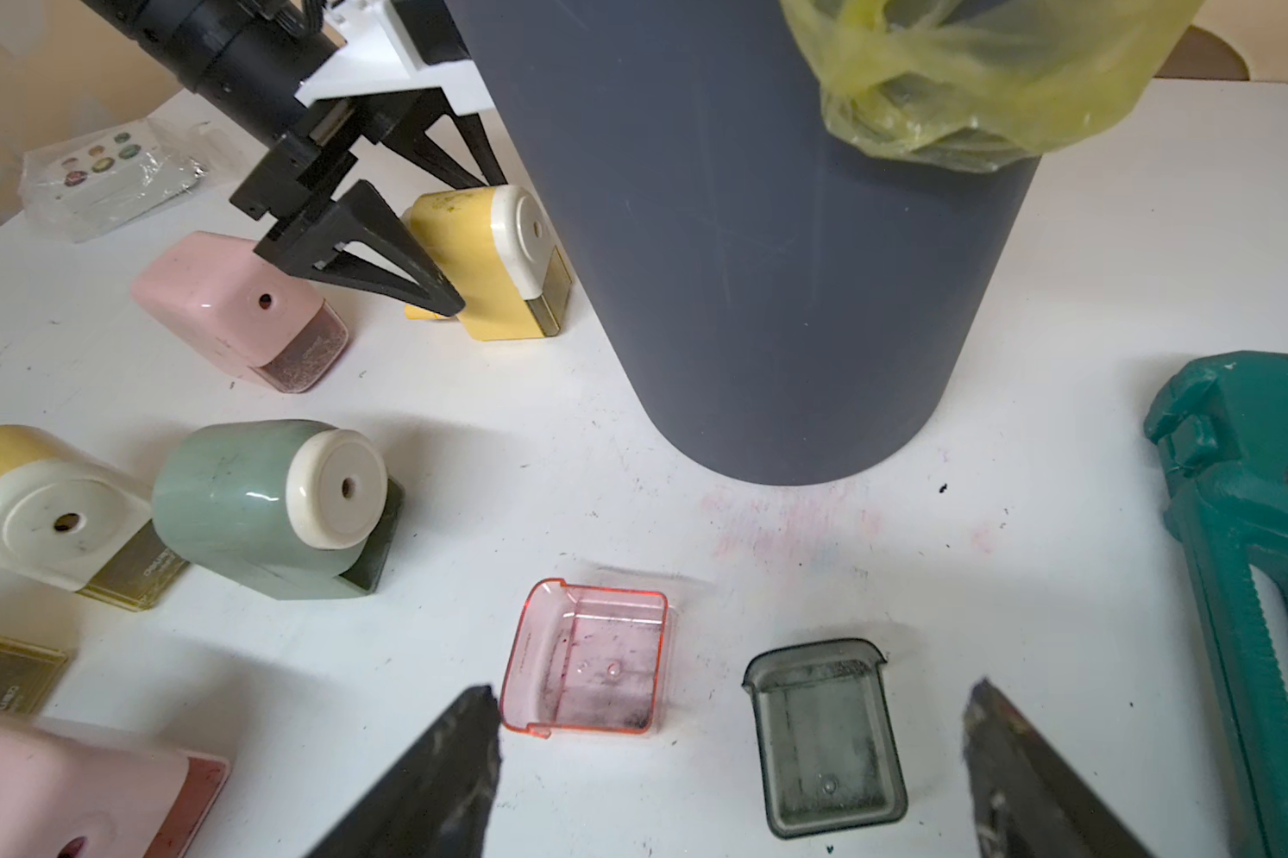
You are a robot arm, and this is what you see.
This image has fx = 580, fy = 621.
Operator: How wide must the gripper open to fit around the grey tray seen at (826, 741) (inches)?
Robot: about 2.1 inches
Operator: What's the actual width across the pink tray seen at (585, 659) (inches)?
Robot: about 2.9 inches
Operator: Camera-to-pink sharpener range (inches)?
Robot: about 12.6 inches
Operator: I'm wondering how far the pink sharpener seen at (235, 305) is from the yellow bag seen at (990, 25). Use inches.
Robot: about 15.2 inches
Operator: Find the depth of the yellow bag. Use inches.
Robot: about 4.2 inches
